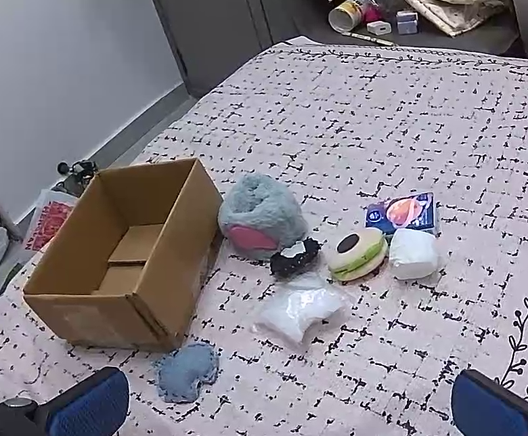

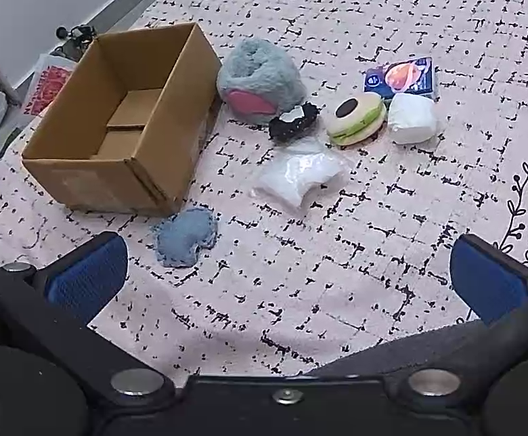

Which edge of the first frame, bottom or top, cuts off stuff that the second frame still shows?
Bottom.

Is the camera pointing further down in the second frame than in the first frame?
Yes.

